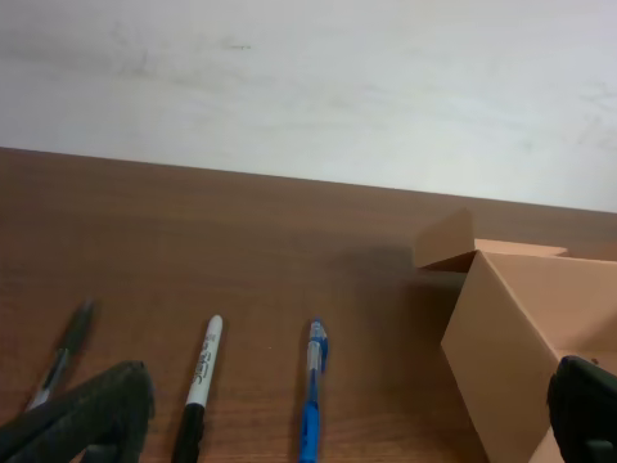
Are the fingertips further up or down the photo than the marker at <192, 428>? Up
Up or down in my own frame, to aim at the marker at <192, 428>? Down
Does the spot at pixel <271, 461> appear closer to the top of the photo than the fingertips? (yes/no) No
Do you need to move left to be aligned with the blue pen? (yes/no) Yes
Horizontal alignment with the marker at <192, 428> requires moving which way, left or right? Left
